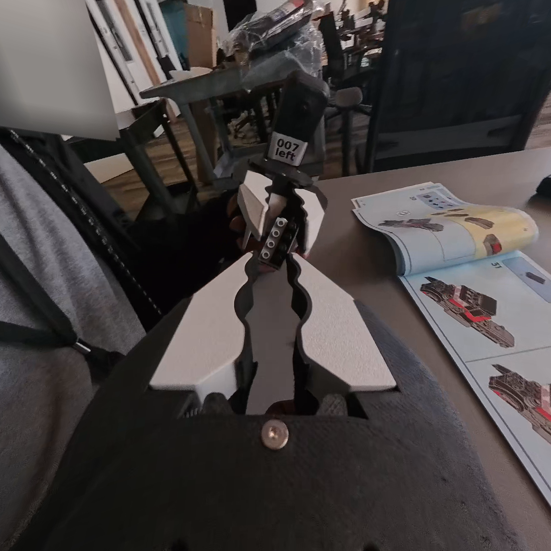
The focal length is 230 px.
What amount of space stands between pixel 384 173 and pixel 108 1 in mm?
6460

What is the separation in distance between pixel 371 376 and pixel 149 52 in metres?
7.237

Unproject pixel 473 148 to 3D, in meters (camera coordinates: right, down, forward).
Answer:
(0.672, -0.431, 0.785)

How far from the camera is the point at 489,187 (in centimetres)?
32.7

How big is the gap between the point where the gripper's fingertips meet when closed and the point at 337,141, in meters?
3.135

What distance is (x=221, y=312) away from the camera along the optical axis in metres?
0.088

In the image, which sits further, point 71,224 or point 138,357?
point 71,224

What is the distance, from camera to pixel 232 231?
0.352 meters

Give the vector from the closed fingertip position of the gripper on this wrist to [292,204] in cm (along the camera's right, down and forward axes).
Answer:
(1.7, -5.2, 6.5)

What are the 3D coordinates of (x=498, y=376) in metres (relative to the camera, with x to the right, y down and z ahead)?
(0.169, 0.077, 0.175)

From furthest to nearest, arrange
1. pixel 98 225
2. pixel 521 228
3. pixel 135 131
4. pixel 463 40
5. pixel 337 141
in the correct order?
pixel 337 141
pixel 135 131
pixel 463 40
pixel 98 225
pixel 521 228

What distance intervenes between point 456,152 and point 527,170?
1.993 ft

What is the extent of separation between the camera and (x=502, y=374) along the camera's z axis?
6.92 inches

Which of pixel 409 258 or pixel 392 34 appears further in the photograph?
pixel 392 34

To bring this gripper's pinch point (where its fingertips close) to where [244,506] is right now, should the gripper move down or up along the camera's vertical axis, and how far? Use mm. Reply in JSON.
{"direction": "down", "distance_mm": 56}

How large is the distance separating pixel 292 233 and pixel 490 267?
22.9cm

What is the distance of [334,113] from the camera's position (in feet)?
10.437

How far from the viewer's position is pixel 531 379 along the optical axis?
0.559ft

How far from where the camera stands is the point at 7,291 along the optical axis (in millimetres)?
170

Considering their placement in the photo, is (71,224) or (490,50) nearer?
(71,224)

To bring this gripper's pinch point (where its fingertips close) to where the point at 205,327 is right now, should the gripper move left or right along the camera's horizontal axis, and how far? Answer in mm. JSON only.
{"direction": "left", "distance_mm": 23}

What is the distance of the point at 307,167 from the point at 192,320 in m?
1.810

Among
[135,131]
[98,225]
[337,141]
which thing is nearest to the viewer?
[98,225]

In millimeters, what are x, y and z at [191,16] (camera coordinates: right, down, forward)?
(-635, -1954, 1742)

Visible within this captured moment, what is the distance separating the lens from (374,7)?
8.815ft

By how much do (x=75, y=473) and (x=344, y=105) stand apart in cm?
107.2

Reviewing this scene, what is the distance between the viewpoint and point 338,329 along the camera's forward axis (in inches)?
3.24
